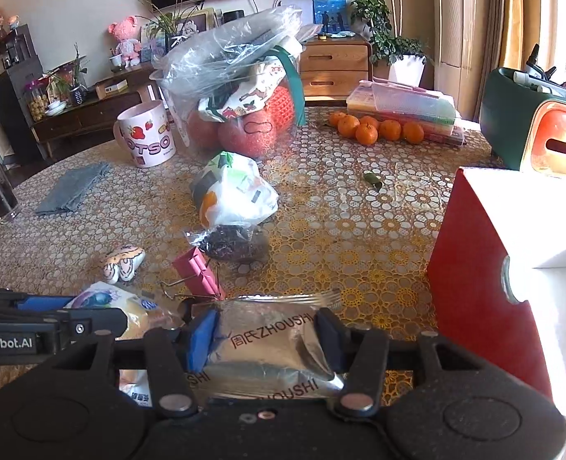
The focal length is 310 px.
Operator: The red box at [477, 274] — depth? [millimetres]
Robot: 162 millimetres
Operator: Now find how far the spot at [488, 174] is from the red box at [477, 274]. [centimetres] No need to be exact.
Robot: 8 centimetres
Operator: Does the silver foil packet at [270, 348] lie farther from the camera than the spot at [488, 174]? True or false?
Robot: false
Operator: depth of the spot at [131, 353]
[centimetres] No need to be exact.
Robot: 8 centimetres
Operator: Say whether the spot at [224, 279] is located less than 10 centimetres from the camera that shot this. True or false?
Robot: false
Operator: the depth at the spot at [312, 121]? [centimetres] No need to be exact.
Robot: 54 centimetres
